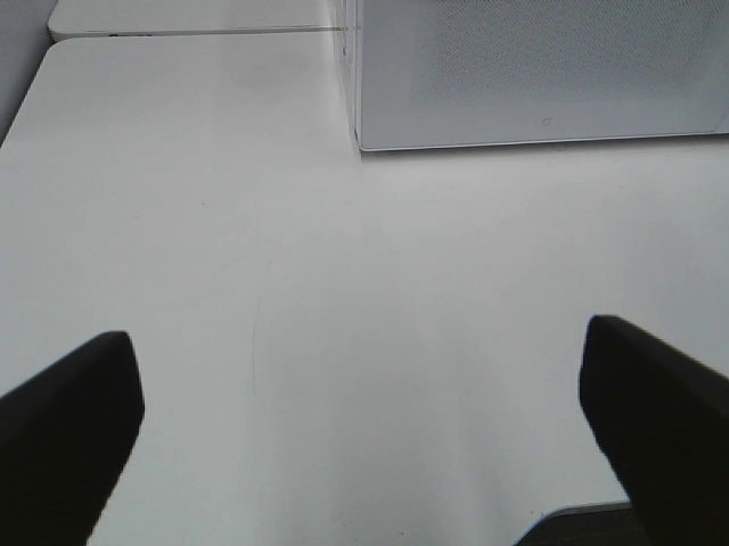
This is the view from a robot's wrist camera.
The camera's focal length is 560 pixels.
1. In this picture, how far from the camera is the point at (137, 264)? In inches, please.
about 18.3 inches
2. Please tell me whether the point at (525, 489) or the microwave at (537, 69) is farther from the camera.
the microwave at (537, 69)
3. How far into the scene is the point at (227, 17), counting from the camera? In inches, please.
about 28.6 inches
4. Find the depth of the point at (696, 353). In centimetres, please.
about 41.6 centimetres
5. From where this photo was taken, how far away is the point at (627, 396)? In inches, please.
about 4.2 inches
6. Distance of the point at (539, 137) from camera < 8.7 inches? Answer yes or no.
no
